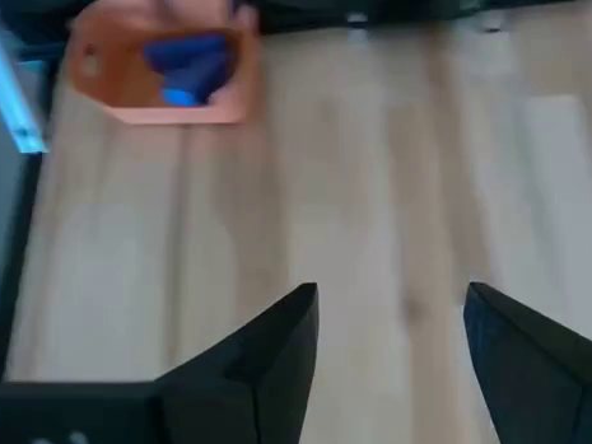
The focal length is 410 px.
| jaw alignment to the dark blue oblong block at (173, 52) | Left: 19.0 centimetres, then up: 8.0 centimetres. |
| approach-axis distance from fingertips to the dark blue oblong block at (173, 52) | 35.8 centimetres. |
